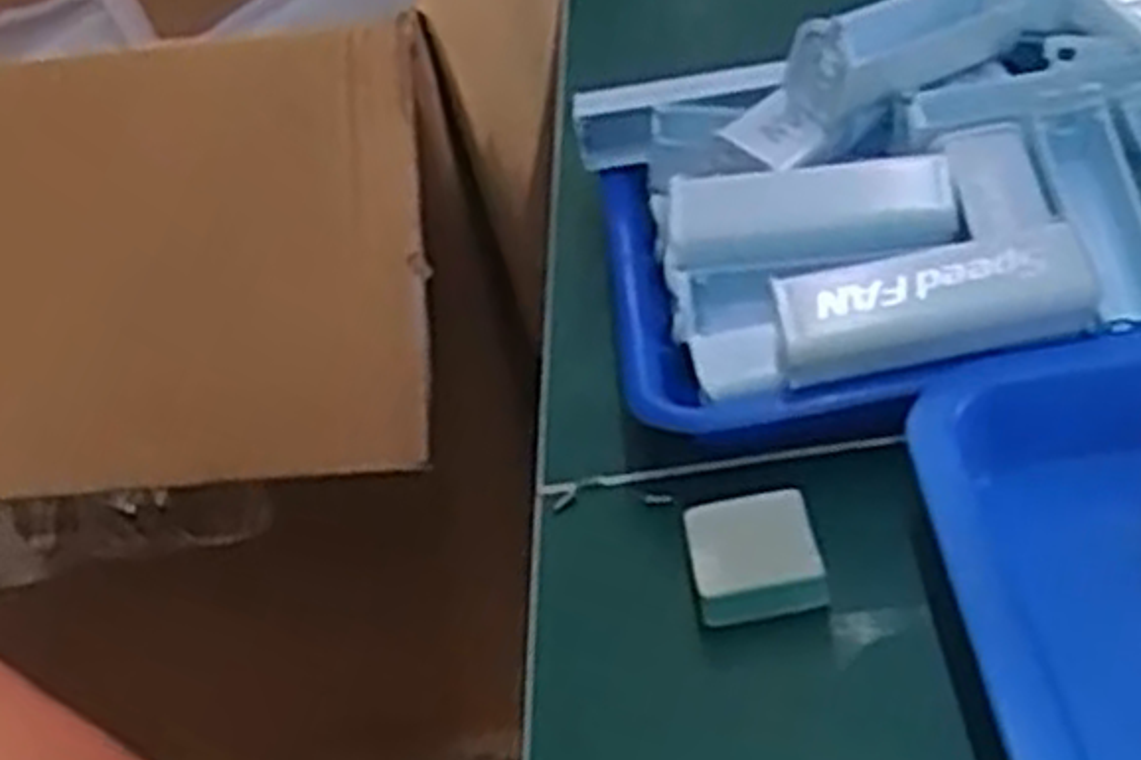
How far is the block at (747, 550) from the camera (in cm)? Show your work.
Endpoints: (690, 570), (819, 546)
True size ≈ 4.0 cm
Size in the image = √((819 - 690)² + (570 - 546)²) = 131 px
Focal length ≈ 1440 px
Distance = focal length × true size / size in the image = 1440 × 4.0 / 131 = 44.0 cm
